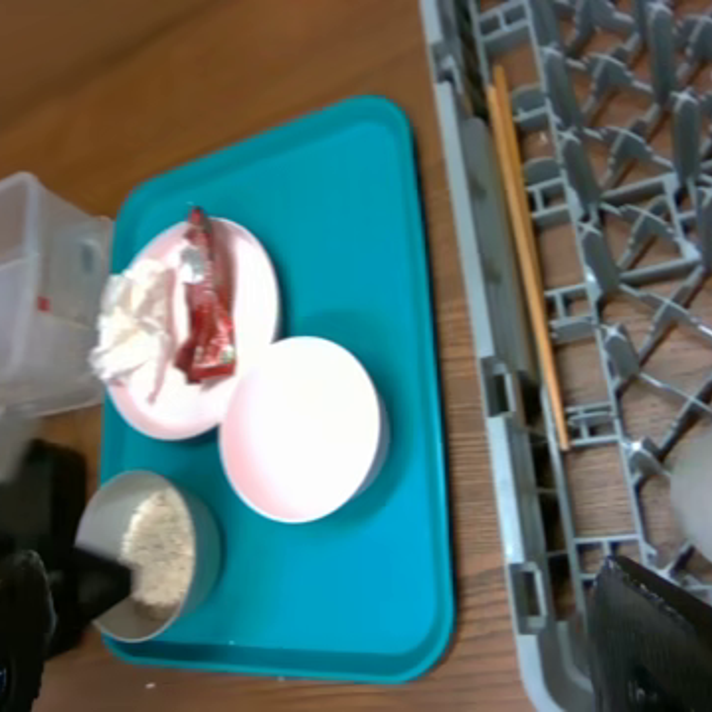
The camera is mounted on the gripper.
- In the gripper's camera frame: up or down to point at the wooden stick at (495,91)? Format: JSON
- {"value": "up"}
- right of the claw: the wooden stick at (495,91)? Format: JSON
- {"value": true}
- How far ahead of the fingertips, in the direction they point, is the wooden stick at (495,91) (meters)? No need to be exact. Format: JSON
- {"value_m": 0.39}
